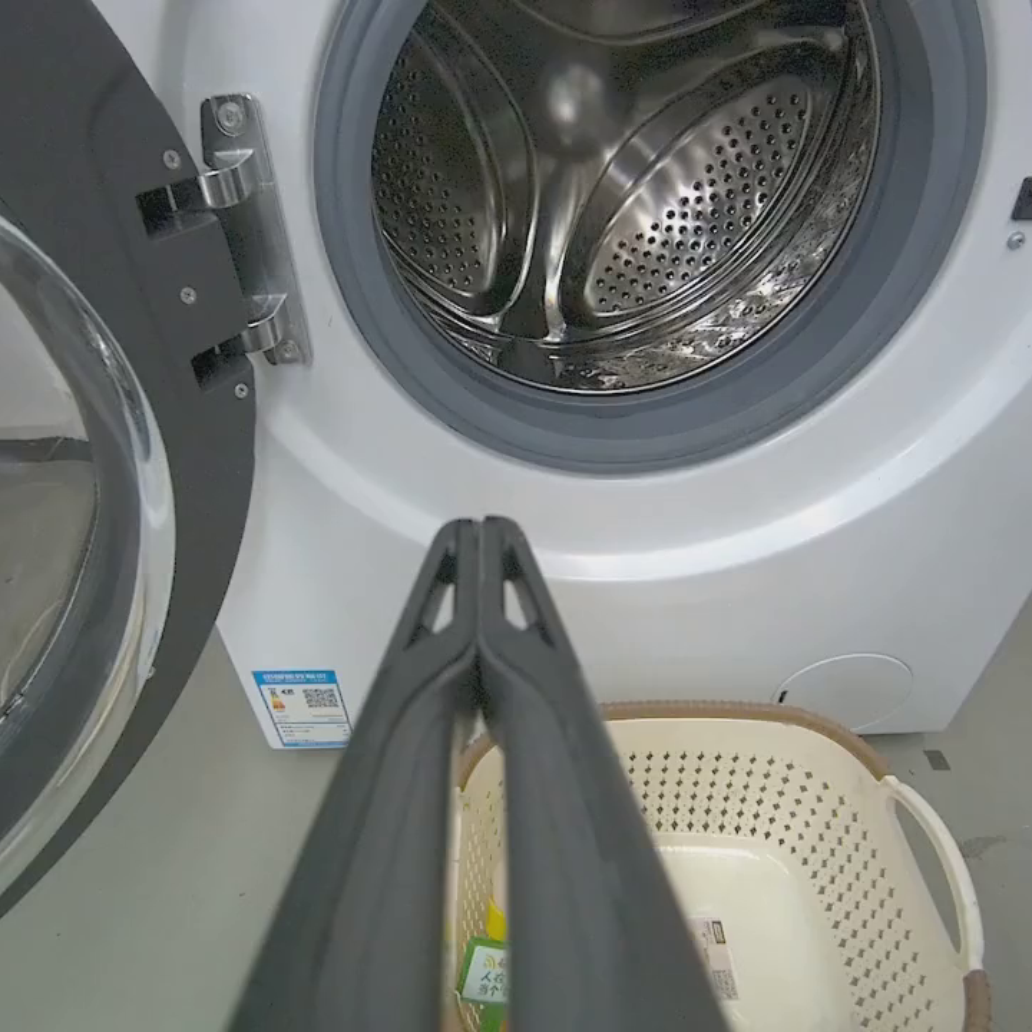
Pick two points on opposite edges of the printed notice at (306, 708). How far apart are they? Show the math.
Actual size ≈ 6.9 cm
Edge pixels: (265, 710), (344, 708)
Size in pixels = √((344 − 265)² + (710 − 708)²) = 79 px
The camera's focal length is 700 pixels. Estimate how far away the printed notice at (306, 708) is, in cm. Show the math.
Distance from the camera = focal length × actual size / size in pixels = 700 × 6.9 / 79 = 61.1 cm
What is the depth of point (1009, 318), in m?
0.386
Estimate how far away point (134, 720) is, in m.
0.359
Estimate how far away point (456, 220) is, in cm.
70.9
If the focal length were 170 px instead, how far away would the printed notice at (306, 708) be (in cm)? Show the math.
Distance from the camera = focal length × actual size / size in pixels = 170 × 6.9 / 79 = 14.8 cm
